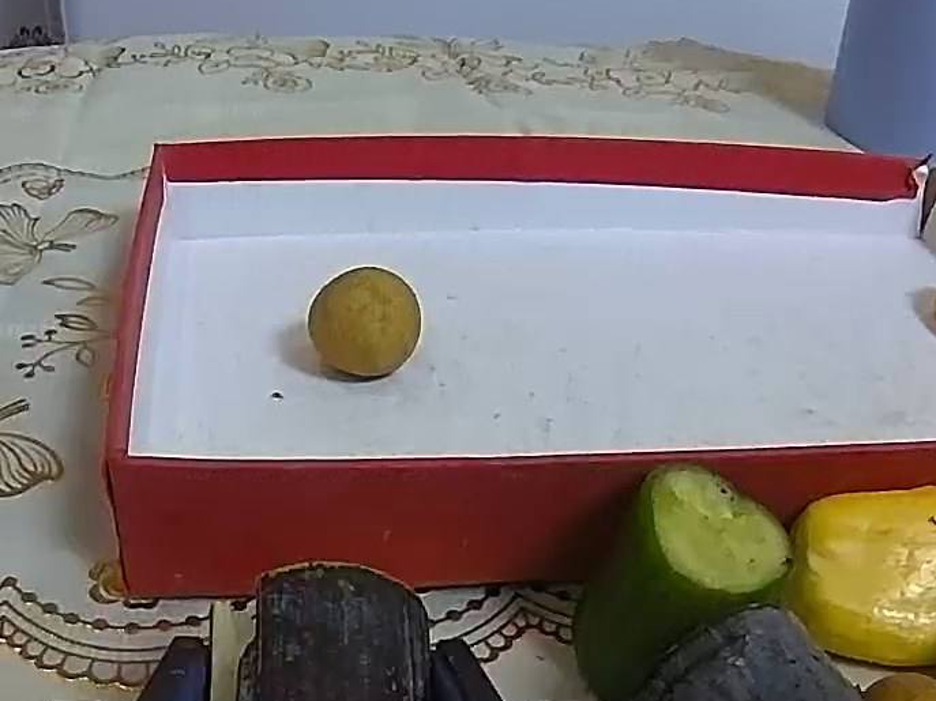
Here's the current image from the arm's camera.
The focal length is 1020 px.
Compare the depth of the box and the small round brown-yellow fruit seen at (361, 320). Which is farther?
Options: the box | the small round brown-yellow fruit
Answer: the box
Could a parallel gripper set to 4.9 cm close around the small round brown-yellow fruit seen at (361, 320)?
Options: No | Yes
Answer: Yes
